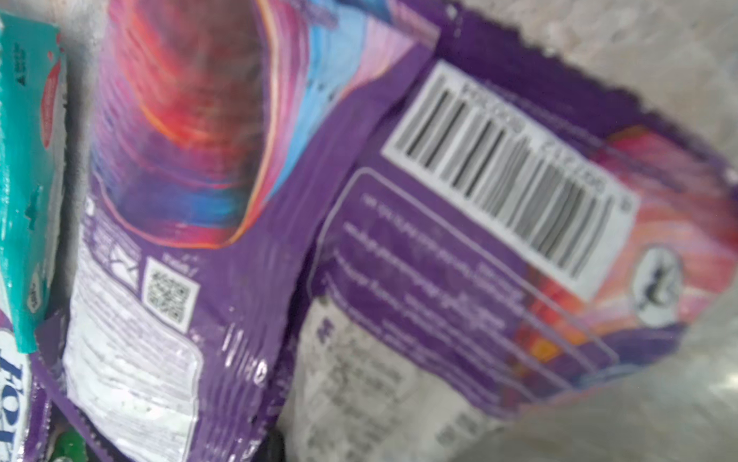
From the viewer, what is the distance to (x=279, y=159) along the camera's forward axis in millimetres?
63

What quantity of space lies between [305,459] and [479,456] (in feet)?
0.147

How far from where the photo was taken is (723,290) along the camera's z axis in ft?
0.213

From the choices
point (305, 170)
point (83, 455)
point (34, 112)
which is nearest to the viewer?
point (305, 170)

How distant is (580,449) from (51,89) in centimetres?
19.5

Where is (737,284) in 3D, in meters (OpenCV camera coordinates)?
(0.061, 0.009, 0.065)

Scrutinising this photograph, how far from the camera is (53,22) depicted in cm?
14.2

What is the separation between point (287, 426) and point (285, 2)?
0.251 ft

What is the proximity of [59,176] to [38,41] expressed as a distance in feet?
0.158

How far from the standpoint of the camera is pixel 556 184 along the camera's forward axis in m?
0.059

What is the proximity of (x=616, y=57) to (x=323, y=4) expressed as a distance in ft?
0.170

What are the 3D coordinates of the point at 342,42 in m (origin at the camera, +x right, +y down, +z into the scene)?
(-0.005, -0.029, 0.060)

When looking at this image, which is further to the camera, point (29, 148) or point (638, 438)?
point (29, 148)

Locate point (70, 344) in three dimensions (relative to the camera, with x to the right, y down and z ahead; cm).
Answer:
(-8.7, 3.1, 9.6)

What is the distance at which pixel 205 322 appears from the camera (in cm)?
7.7

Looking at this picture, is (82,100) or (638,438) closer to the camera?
(638,438)

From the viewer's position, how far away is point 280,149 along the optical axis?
0.063 m

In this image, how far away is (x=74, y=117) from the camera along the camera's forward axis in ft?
0.476

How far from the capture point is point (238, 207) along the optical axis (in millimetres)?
67

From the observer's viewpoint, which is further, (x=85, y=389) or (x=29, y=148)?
(x=29, y=148)

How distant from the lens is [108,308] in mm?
84

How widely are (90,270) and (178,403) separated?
38 millimetres

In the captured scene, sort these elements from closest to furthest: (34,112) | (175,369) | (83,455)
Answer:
(175,369) → (34,112) → (83,455)
